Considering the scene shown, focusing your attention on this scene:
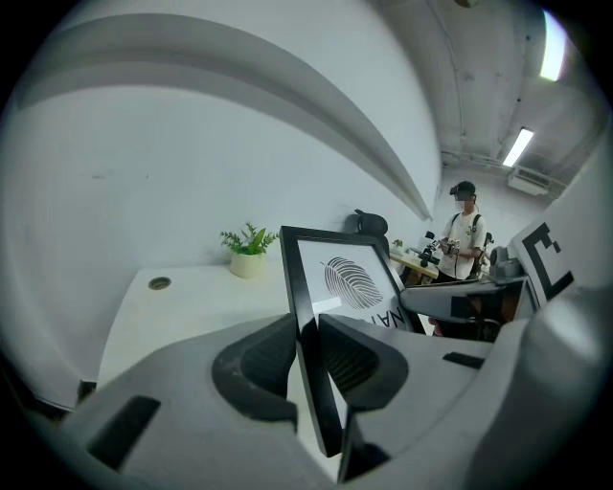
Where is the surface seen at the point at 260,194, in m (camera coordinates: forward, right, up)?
(0.515, -0.178, 0.183)

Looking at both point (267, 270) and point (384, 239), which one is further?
point (384, 239)

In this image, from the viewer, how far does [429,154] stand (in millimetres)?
1482

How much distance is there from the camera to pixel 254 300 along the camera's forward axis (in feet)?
1.162

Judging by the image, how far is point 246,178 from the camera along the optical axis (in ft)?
1.519

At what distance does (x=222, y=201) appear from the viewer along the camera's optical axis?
43.8cm

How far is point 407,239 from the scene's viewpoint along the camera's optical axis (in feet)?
7.645

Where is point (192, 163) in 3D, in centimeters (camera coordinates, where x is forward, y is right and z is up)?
(33.8, -34.7, 24.4)

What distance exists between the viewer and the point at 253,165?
46.1cm

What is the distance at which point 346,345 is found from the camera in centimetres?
7.3

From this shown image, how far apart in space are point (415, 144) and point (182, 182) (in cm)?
169.6

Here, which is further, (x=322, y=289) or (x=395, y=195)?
(x=395, y=195)

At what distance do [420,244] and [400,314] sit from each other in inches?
127.98

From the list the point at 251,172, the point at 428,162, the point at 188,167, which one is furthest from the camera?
the point at 428,162

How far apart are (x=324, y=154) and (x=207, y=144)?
0.506m

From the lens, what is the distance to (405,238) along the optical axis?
2183 mm

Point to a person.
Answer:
[466, 234]

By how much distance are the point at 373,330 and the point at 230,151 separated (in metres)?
0.560
